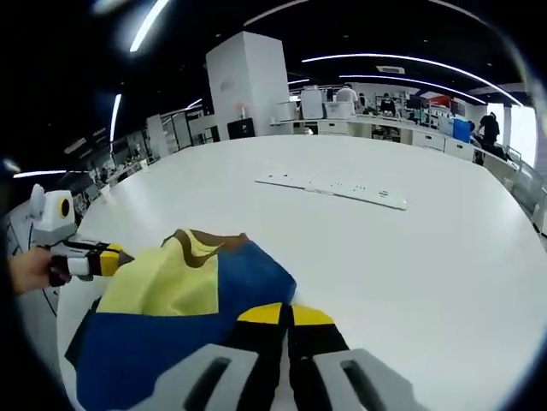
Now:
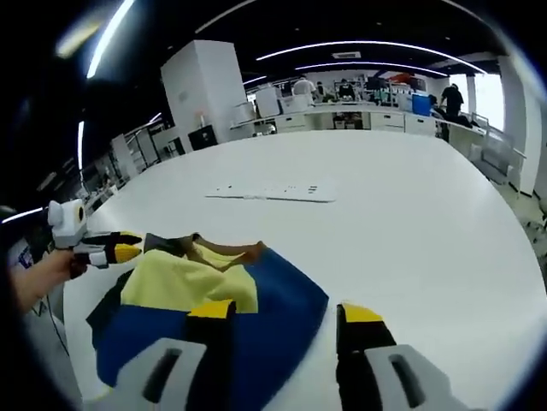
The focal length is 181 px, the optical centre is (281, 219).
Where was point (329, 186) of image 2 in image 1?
[395, 193]
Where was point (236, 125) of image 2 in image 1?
[277, 122]
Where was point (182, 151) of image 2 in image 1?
[217, 139]
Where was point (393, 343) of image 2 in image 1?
on the gripper
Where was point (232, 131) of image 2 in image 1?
[272, 127]
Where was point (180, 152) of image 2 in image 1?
[215, 140]
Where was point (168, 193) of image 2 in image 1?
[206, 172]
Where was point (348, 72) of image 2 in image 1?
[390, 87]
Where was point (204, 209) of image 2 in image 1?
[253, 194]
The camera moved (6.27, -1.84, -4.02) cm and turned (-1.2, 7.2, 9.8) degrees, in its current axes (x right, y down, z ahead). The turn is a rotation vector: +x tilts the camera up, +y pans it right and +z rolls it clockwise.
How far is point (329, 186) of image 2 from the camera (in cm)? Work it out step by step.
In image 1: (395, 193)
Lens distortion: too large to triangulate
Estimated depth ≈ 32.8 cm
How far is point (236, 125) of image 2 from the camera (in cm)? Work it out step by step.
In image 1: (277, 122)
Lens distortion: too large to triangulate
Estimated depth ≈ 230.7 cm
